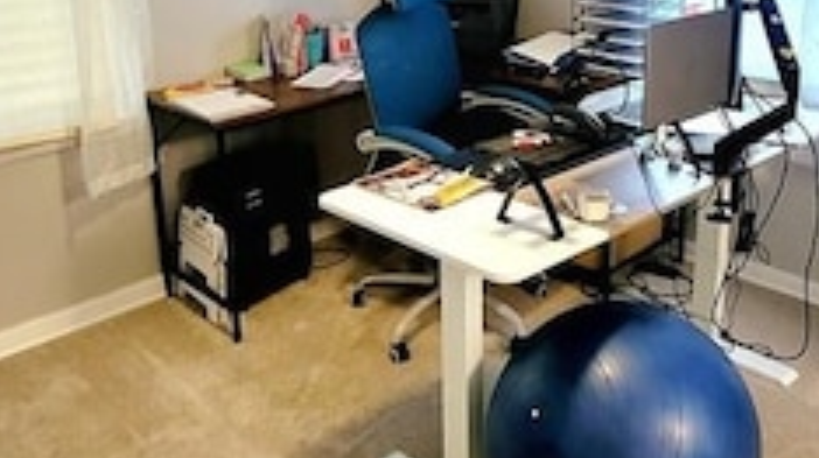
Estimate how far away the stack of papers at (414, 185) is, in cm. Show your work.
Endpoints: (355, 186), (488, 186)
Physical size ≈ 32.5 cm
Size in pixels = 488 - 355 = 133 px
Focal length ≈ 920 px
Depth = focal length * physical size / size in pixels = 920 * 32.5 / 133 = 224.8 cm
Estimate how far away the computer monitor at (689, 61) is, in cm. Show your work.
Endpoints: (690, 11), (690, 119)
Physical size ≈ 25.0 cm
Size in pixels = 119 - 11 = 108 px
Depth = focal length * physical size / size in pixels = 920 * 25.0 / 108 = 213.0 cm
